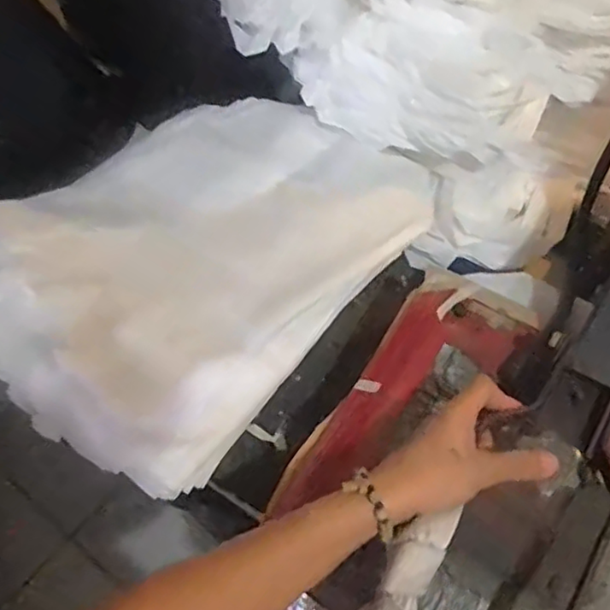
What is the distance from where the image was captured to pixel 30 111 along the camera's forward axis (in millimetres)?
1056

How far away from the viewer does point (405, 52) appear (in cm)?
77.0

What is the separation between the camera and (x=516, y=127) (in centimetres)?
73.5

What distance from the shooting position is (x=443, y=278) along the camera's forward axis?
26.09 inches

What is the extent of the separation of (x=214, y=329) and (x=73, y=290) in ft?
0.55

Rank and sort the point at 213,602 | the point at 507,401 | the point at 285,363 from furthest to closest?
1. the point at 285,363
2. the point at 507,401
3. the point at 213,602

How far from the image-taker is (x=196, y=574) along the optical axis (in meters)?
0.41

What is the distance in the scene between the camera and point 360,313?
2.717ft

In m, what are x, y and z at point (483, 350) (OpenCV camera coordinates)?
(0.179, 0.046, 0.613)

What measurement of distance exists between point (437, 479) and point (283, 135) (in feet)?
1.88

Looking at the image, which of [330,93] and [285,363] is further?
[330,93]

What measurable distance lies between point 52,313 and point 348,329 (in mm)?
344

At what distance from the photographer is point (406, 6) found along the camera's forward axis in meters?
0.78

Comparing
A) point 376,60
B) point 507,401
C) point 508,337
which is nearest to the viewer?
point 507,401

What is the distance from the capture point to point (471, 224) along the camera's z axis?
822 mm

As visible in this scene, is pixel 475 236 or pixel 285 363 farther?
pixel 475 236

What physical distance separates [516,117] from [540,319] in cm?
25.2

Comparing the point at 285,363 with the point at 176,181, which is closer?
the point at 285,363

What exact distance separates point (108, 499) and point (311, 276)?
3.646 feet

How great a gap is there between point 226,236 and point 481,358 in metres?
0.33

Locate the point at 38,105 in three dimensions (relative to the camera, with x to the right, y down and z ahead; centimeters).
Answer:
(-41.5, -31.2, 105.6)

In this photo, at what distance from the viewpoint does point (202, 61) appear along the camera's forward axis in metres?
1.11

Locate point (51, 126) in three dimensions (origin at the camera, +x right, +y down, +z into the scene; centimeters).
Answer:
(-41.2, -29.2, 109.9)
